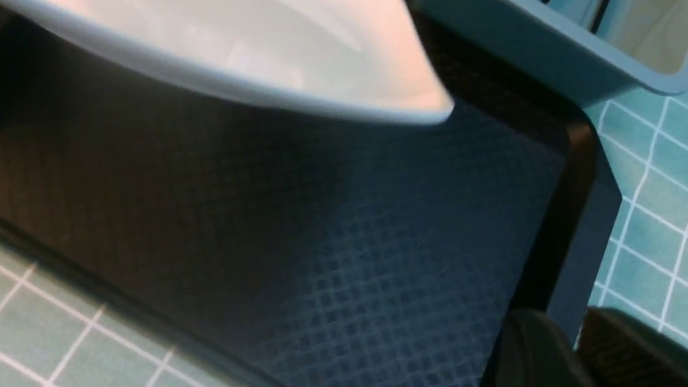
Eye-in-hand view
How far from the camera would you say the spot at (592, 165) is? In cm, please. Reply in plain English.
Somewhere near 44.1 cm.
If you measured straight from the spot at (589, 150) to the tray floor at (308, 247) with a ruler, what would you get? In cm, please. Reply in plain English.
Roughly 22.8 cm in a straight line.
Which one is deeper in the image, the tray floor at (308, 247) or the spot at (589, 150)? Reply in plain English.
The spot at (589, 150) is further.
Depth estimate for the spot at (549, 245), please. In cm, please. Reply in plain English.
Depth: 42.1 cm.
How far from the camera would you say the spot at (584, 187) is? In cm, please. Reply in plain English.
43.2 cm or so.
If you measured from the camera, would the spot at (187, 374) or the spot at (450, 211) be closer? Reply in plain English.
Looks like the spot at (187, 374).
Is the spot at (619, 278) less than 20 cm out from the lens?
no
